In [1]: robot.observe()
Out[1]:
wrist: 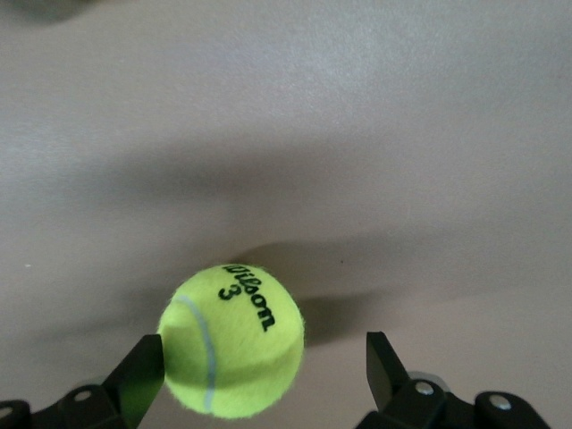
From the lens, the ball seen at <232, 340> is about 5.2 inches away.
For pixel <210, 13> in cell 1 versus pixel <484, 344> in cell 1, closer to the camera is pixel <210, 13> in cell 1.
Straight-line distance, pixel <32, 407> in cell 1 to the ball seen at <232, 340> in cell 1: 6.5 inches.
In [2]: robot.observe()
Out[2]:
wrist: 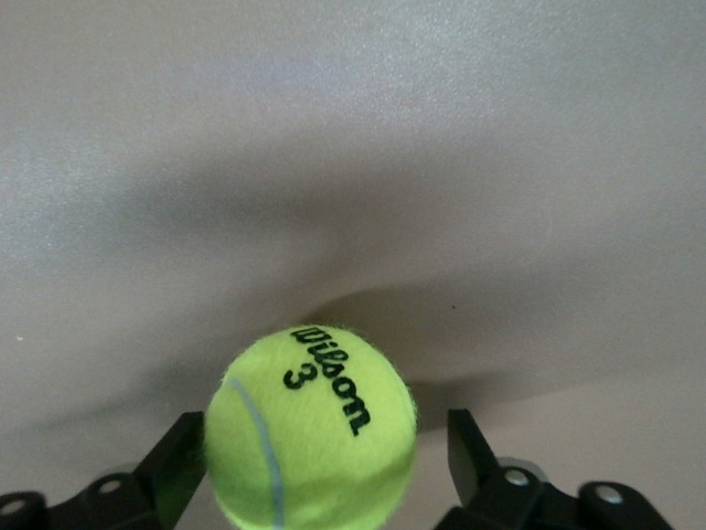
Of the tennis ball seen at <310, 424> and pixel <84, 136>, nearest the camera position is the tennis ball seen at <310, 424>.
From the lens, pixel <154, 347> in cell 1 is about 5.5 inches away.
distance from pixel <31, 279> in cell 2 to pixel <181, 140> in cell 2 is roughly 3.1 inches
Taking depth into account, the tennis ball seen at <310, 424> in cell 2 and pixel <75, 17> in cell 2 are 5.4 inches apart.
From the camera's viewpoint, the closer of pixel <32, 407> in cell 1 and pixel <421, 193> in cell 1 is pixel <421, 193> in cell 1.
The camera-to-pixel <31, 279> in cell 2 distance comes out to 6.1 inches.
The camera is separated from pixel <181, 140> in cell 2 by 5.4 inches.
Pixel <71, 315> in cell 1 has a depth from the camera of 7.5 inches.
